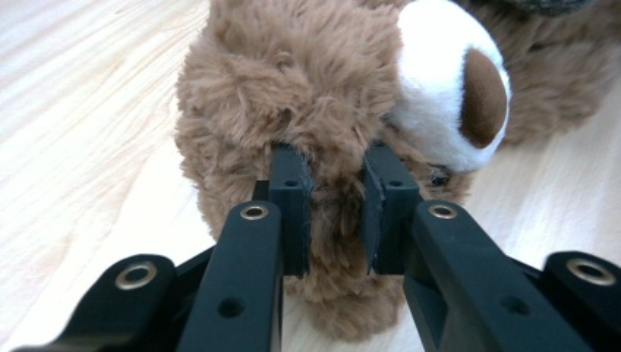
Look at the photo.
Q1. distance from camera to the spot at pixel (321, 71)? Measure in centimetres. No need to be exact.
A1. 10cm

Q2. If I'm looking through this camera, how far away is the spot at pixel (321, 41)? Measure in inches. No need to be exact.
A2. 4in

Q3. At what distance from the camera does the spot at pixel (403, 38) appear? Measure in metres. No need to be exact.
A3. 0.10m

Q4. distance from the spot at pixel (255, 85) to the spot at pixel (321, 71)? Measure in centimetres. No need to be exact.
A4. 2cm

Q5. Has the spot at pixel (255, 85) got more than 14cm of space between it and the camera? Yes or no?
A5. No

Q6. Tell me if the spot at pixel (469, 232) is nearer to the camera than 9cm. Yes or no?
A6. Yes

